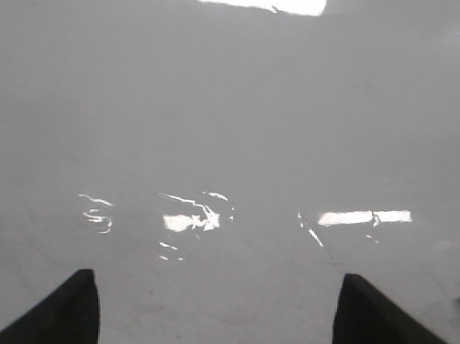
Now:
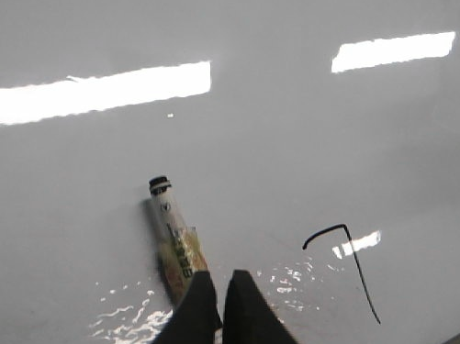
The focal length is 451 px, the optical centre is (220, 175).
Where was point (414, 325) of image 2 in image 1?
out of view
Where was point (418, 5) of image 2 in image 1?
out of view
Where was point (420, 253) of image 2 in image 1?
out of view
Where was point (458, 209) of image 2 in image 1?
out of view
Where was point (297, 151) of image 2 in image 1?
out of view
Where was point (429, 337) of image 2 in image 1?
out of view
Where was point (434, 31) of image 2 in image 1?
out of view
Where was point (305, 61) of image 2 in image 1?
out of view
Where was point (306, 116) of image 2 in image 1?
out of view
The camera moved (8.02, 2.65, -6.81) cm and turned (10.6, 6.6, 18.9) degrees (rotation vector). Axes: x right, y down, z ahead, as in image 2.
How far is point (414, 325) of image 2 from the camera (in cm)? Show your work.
Same point in image 1: out of view, so can't triangulate
Depth ≈ 37.0 cm
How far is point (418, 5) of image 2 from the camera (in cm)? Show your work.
Same point in image 1: out of view, so can't triangulate
Depth ≈ 48.1 cm
